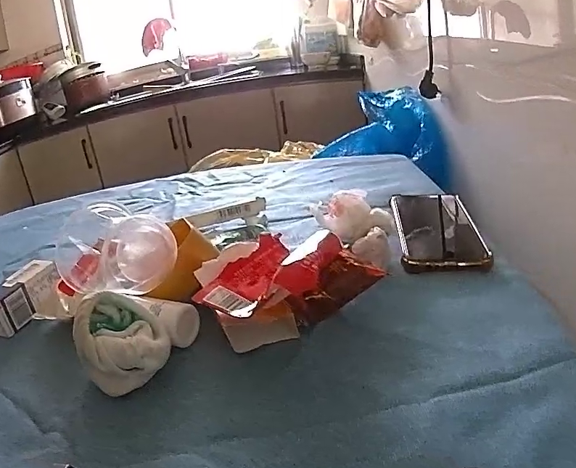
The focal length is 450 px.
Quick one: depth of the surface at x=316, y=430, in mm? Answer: 213 mm.
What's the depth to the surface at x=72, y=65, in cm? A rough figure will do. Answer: 196 cm.
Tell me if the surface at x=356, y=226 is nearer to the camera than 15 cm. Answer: No.
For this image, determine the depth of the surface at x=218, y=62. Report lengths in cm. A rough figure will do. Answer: 203 cm.
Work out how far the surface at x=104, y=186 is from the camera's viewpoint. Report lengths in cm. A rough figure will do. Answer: 174 cm.
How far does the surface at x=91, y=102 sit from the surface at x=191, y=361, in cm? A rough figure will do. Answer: 199 cm.
